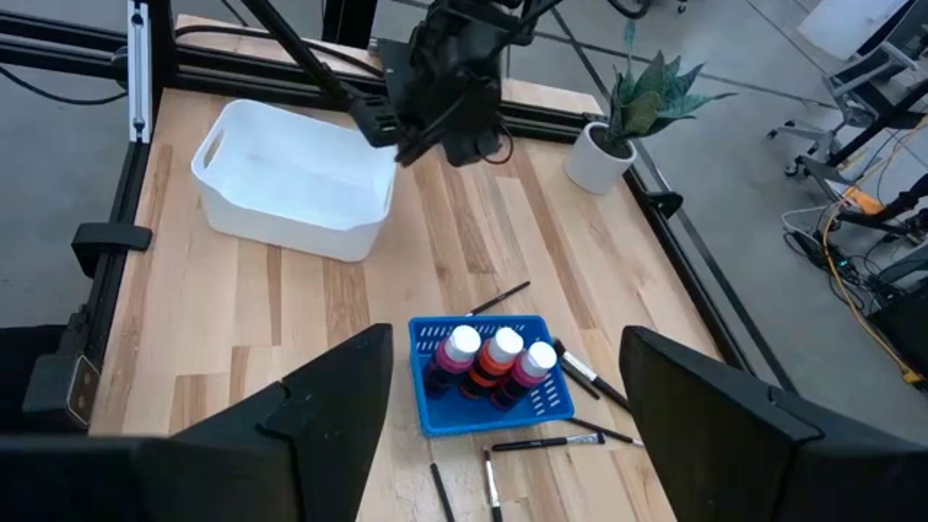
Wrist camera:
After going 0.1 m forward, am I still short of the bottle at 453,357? yes
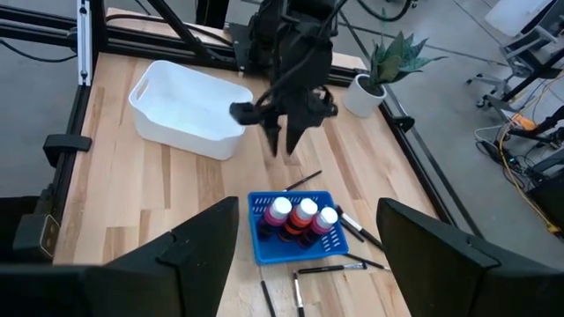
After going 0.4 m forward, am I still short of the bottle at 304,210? no
